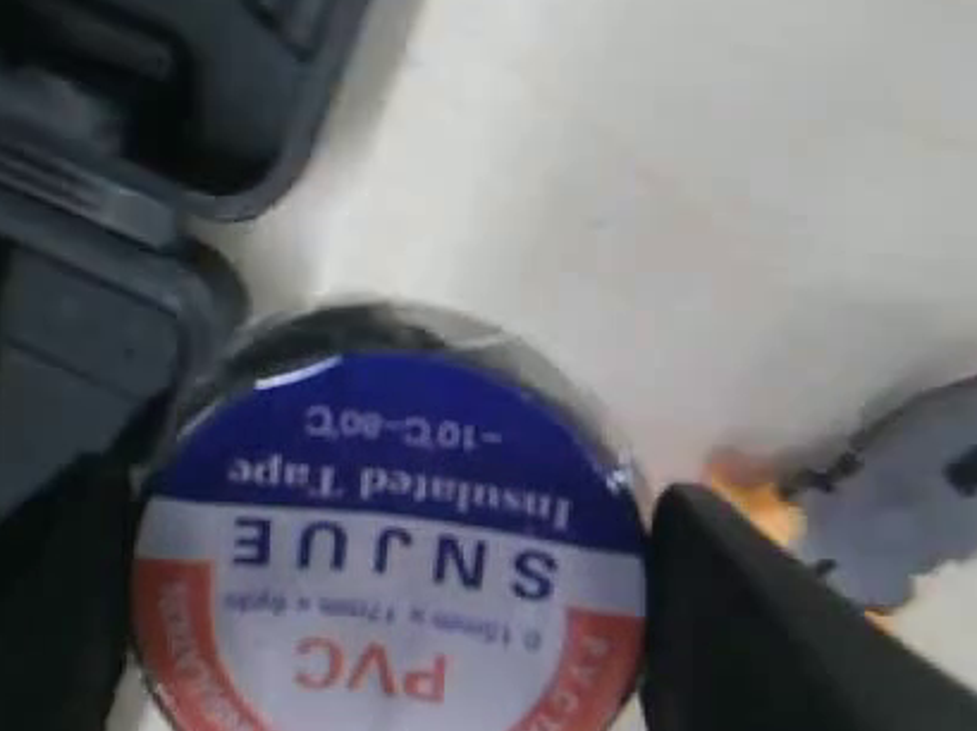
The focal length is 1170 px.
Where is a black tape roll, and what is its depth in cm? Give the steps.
Location: (392, 564)
Endpoints: (132, 592), (646, 592)
Span in pixels = 646 - 132 = 514 px
Actual span ≈ 5.0 cm
Depth = focal length · actual span / span in pixels = 1170 · 5.0 / 514 = 11.4 cm
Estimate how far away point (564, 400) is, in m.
0.12
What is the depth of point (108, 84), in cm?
19.1
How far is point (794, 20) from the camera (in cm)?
19.4
